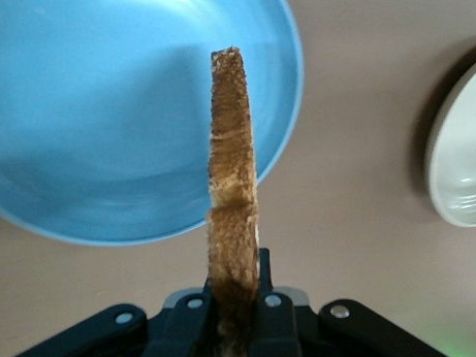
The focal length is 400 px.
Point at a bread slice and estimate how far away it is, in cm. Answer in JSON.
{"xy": [231, 167], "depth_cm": 12.8}
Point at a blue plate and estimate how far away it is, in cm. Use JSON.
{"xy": [83, 19], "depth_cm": 21.7}
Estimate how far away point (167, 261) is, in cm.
30.4
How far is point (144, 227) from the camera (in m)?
0.270
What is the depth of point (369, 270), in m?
0.409
